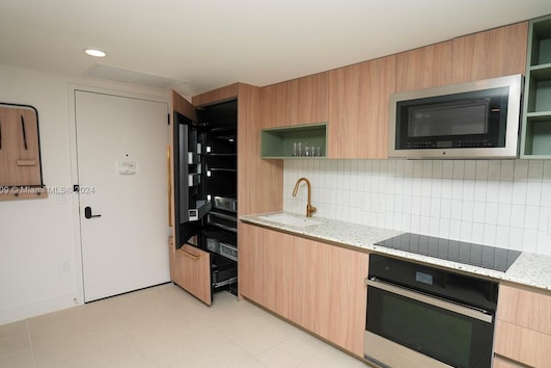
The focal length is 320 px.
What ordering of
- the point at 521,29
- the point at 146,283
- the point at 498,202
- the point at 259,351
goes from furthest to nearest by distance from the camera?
the point at 146,283 → the point at 259,351 → the point at 498,202 → the point at 521,29

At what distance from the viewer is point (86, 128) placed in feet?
10.5

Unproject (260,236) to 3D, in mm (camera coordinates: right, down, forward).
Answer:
(-129, 489, 2966)

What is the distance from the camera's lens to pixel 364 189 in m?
2.78

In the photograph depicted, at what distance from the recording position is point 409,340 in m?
1.92

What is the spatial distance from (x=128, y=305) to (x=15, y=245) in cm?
110

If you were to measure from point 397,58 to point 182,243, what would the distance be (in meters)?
2.42

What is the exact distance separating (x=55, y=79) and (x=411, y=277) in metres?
3.39

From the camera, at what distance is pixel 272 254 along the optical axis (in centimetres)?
286

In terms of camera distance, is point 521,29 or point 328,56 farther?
point 328,56

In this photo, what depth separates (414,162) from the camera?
243 centimetres

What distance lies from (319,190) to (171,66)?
1.72 meters

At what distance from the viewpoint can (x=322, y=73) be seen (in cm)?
271

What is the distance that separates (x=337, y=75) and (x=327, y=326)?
1994 millimetres

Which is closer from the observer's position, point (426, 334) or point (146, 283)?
point (426, 334)

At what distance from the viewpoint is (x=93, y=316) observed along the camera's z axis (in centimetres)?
302

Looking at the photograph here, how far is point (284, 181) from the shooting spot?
3.54 m

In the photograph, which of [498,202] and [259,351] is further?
[259,351]

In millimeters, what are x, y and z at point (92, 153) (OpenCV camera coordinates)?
(-1784, -297, 3251)

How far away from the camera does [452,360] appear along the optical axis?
5.68 feet

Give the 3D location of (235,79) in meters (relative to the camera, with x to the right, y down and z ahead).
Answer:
(-0.37, -0.97, 3.02)

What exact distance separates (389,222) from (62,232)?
302 cm

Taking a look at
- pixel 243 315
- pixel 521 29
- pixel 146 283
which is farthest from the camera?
pixel 146 283
